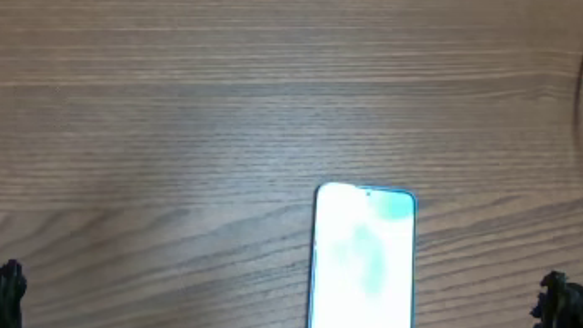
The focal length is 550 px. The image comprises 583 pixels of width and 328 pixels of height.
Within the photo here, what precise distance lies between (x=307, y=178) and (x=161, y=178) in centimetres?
10.7

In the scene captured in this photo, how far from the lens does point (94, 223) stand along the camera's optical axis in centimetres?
37.9

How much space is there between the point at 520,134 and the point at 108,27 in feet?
1.114

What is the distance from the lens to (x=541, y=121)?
45.6 cm

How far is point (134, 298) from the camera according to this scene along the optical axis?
1.238 feet

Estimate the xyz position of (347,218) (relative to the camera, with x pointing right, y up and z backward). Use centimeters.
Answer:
(4.1, -3.9, -40.5)

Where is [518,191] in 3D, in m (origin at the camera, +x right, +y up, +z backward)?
(0.182, -0.021, -0.442)

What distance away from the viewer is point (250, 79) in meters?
0.415

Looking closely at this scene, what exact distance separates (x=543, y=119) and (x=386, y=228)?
6.77 inches

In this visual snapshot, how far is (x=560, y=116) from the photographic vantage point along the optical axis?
460 millimetres

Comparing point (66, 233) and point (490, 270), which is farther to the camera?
point (490, 270)

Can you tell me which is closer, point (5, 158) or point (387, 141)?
point (5, 158)

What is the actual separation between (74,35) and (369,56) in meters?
0.228

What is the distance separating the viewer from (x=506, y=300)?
1.398ft

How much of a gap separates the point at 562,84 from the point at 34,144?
426 mm

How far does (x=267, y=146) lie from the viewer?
410 millimetres

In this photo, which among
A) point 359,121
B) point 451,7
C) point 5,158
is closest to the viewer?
point 5,158

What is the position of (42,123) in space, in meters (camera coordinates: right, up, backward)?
(-0.177, 0.029, -0.382)

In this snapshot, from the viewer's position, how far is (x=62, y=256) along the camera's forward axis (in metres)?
0.373

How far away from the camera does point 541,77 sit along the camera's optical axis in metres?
0.462

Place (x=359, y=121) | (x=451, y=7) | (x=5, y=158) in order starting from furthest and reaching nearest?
(x=451, y=7) → (x=359, y=121) → (x=5, y=158)

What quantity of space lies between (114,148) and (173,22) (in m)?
0.106

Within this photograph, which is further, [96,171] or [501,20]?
[501,20]
